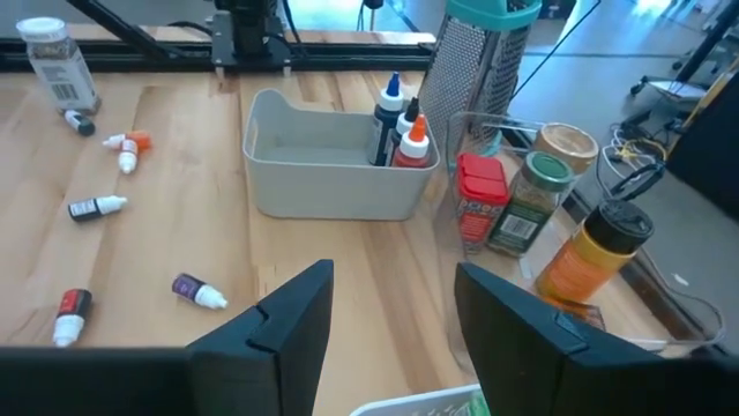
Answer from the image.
<question>Does moving the spice jar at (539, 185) a short way to the left in the image take it farther from the white cap at (39, 29)?
(a) yes (b) no</question>
<answer>(b) no</answer>
<question>Of the spice jar or the white cap at (39, 29), which one would someone be wrong to call the one on the left in this photo?
(a) the spice jar (b) the white cap</question>
<answer>(a) the spice jar</answer>
